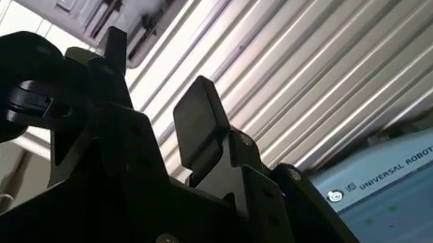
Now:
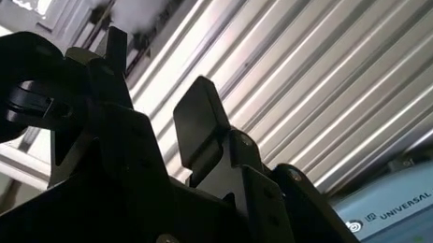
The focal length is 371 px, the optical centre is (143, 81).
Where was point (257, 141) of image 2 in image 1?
[250, 117]
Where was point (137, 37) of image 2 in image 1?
[145, 19]
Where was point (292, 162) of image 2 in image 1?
[281, 137]
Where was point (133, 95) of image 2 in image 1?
[139, 73]
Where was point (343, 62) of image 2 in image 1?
[327, 44]
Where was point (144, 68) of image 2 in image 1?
[151, 46]
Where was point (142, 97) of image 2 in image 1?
[149, 72]
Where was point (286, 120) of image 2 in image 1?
[276, 97]
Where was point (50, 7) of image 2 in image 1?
out of view
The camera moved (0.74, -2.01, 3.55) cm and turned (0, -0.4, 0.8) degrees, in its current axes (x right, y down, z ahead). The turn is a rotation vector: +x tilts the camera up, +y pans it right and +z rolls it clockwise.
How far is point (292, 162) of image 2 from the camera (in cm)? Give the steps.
Match in image 1: (281, 137)
Lens distortion: small
Corrected for the turn = (281, 137) rotated by (0, 0.4, -0.8) degrees = (285, 135)
Shift in y = 135 - 162 = -27 px
Pixels from centre = 135 - 81 = 54 px
Depth = (focal length * move down - pixels from centre * move ahead) / shift = (371 * (-2.01) - 54 * 3.55) / (-27) = (-745.71 - 191.7) / (-27) = -937.41 / (-27) = 34.7 cm
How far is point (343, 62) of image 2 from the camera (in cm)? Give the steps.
Match in image 1: (327, 44)
Lens distortion: small
Corrected for the turn = (327, 44) rotated by (0, 0.4, -0.8) degrees = (330, 41)
Shift in y = 41 - 62 = -21 px
Pixels from centre = 41 - 81 = -40 px
Depth = (focal length * move down - pixels from centre * move ahead) / shift = (371 * (-2.01) - (-40) * 3.55) / (-21) = (-745.71 - (-142)) / (-21) = -603.71 / (-21) = 28.7 cm
